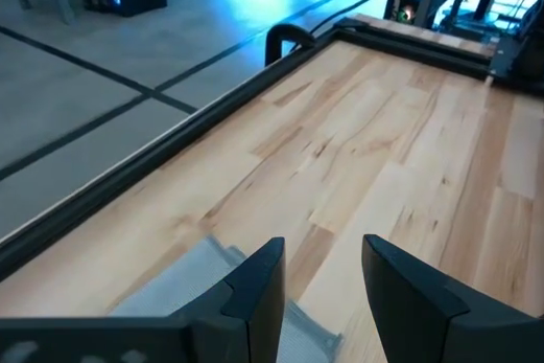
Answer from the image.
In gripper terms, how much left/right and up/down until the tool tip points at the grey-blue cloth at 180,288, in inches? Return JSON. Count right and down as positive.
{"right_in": -4.0, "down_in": 4.3}

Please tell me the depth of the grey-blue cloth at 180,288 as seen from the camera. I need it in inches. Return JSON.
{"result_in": 10.7}

